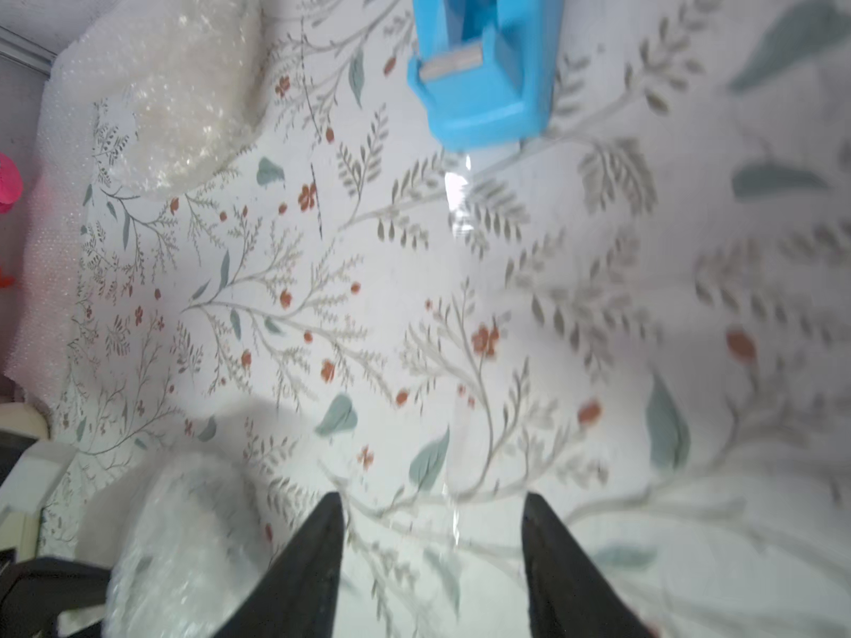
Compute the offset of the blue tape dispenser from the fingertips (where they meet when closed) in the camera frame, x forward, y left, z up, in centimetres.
(2.9, -1.6, 12.9)

